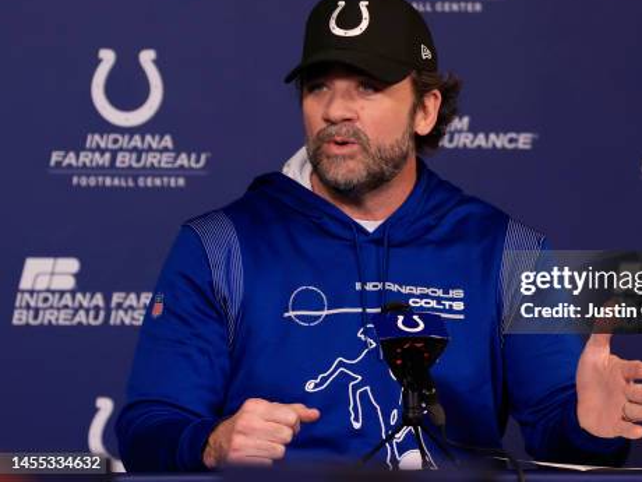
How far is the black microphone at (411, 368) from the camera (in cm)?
430.5
